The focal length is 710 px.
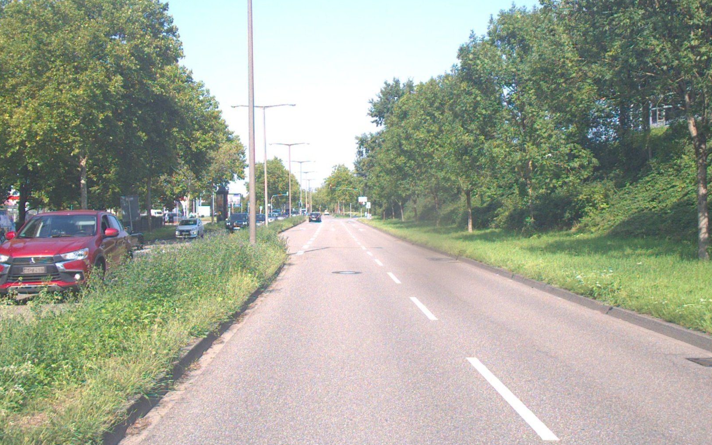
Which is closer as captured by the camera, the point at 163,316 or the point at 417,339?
the point at 163,316

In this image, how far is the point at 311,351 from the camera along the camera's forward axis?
805 centimetres

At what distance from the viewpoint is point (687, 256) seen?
1697cm

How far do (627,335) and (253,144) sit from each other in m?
16.6

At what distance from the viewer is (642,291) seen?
11.8 meters

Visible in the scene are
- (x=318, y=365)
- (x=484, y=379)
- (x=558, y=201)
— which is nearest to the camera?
(x=484, y=379)

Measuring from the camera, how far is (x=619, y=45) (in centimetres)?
1648

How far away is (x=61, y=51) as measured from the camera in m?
36.4

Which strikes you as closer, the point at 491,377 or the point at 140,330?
the point at 491,377

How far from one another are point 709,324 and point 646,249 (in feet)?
39.5

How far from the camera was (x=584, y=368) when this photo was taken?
7.38 meters

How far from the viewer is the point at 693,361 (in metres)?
7.90

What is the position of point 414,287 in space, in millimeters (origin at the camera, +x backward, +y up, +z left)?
(-15771, -1367, -1285)

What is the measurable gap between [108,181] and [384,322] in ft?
162

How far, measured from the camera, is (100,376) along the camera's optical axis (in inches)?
211

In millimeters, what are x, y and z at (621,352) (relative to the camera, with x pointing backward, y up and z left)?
(-8310, -1442, -3089)

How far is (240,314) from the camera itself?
35.3 ft

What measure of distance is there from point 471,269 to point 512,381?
1478cm

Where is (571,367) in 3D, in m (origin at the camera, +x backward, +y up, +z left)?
(-7.45, -1.43, -2.24)

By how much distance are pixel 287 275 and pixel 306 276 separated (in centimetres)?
50

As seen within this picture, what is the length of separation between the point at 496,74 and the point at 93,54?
21230 mm

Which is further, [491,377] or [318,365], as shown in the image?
[318,365]

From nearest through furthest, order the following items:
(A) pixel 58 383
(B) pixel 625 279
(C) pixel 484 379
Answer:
1. (A) pixel 58 383
2. (C) pixel 484 379
3. (B) pixel 625 279
